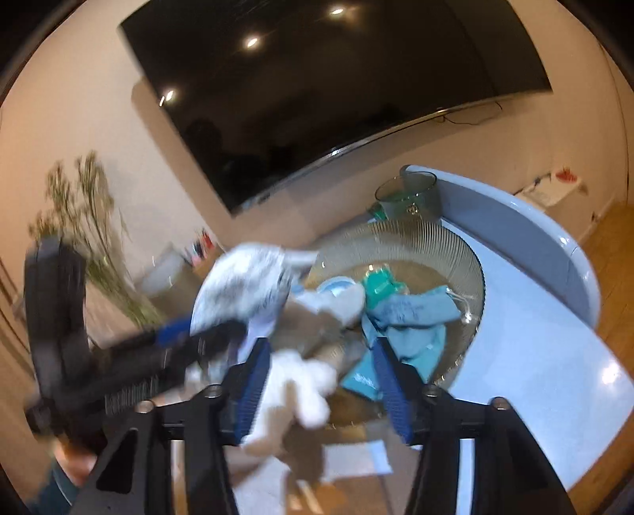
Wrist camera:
[request] Tell me how far into the scene the spot at pixel x=217, y=418 sits, measured from the camera.
a) 5.7 cm b) 10.1 cm
[reply] a) 5.7 cm
[request] what is distance of the spot at pixel x=352, y=439 to the camera
a) 28.6 cm b) 18.4 cm
[reply] b) 18.4 cm
[request] In the actual world, the spot at pixel x=414, y=115 is how far from the spot at pixel x=375, y=226?
a) 37.5 cm b) 14.1 cm c) 8.6 cm d) 23.0 cm
[reply] d) 23.0 cm
